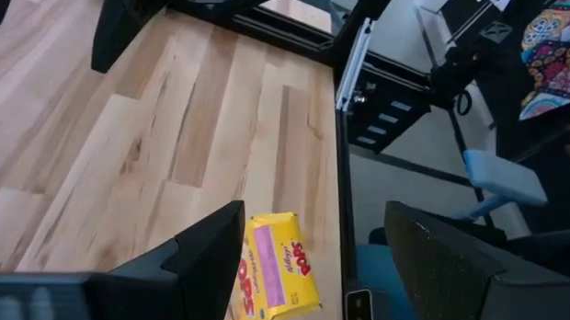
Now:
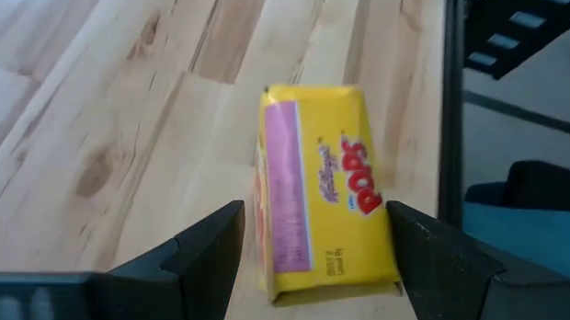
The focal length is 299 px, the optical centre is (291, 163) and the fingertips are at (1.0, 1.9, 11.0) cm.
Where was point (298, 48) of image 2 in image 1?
[242, 156]
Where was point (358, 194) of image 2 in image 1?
[300, 267]
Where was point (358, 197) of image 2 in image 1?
[300, 268]
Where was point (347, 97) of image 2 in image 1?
[291, 221]
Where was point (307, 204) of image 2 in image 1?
[280, 274]
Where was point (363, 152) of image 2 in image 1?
[300, 246]
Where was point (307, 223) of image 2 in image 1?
[281, 282]
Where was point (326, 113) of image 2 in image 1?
[283, 230]
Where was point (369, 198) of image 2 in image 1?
[305, 268]
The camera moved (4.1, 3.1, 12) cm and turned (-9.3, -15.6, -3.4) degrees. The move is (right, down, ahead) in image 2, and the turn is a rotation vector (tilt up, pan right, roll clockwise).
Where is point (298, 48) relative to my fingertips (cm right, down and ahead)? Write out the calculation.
Same point in image 1: (242, 156)
Lens distortion: small
Corrected for the turn = (242, 156) rotated by (9.3, 15.6, 3.4) degrees = (326, 106)
Parallax in y = 106 - 48 = 58 px
Pixels from centre = 106 - 163 = -57 px
Depth = (focal length * move down - pixels from centre * move ahead) / parallax = (299 * 3.1 - (-57) * 12) / 58 = (926.9 - (-684)) / 58 = 1610.9 / 58 = 27.8 cm
Right of the camera = (x - centre x) * depth / focal length = (298 - 291) * 27.8 / 299 = 0.7 cm
Down from the camera = (y - centre y) * depth / focal length = (48 - 163) * 27.8 / 299 = -10.7 cm
Offset = (right, down, depth) - fingertips = (0.7, -10.7, 27.8) - (1.0, 1.9, 11.0) = (-0.3, -12.6, 16.8) cm
Between the fingers? no
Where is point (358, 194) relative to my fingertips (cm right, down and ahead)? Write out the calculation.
Same point in image 1: (300, 267)
Lens distortion: small
Corrected for the turn = (300, 267) rotated by (9.3, 15.6, 3.4) degrees = (377, 221)
Parallax in y = 221 - 194 = 27 px
Pixels from centre = 221 - 163 = 58 px
Depth = (focal length * move down - pixels from centre * move ahead) / parallax = (299 * 3.1 - 58 * 12) / 27 = (926.9 - 696) / 27 = 230.9 / 27 = 8.6 cm
Right of the camera = (x - centre x) * depth / focal length = (358 - 291) * 8.6 / 299 = 1.9 cm
Down from the camera = (y - centre y) * depth / focal length = (194 - 163) * 8.6 / 299 = 0.9 cm
Offset = (right, down, depth) - fingertips = (1.9, 0.9, 8.6) - (1.0, 1.9, 11.0) = (0.9, -1.0, -2.4) cm
Between the fingers? maybe
